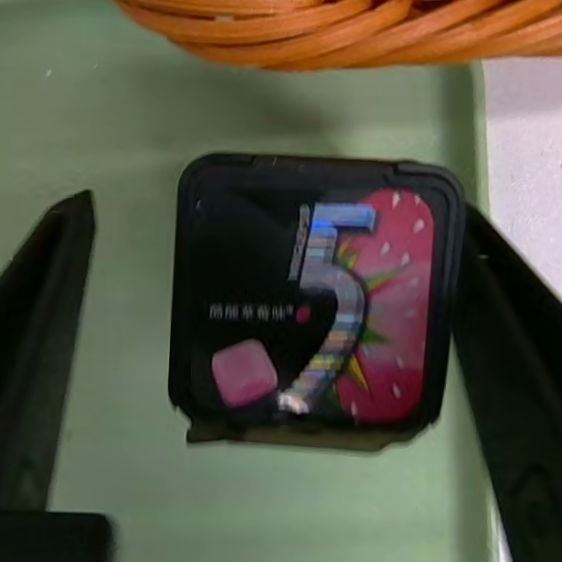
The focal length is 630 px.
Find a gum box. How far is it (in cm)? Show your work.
Location: (314, 295)
Opposite edges: (309, 445), (322, 158)
Size in the image = √((322 - 309)² + (445 - 158)²) = 287 px
Physical size ≈ 4.3 cm
Distance from the camera = focal length · physical size / size in the image = 630 · 4.3 / 287 = 9.4 cm
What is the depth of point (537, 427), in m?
0.09
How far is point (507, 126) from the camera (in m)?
0.18
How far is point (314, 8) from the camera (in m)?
0.08
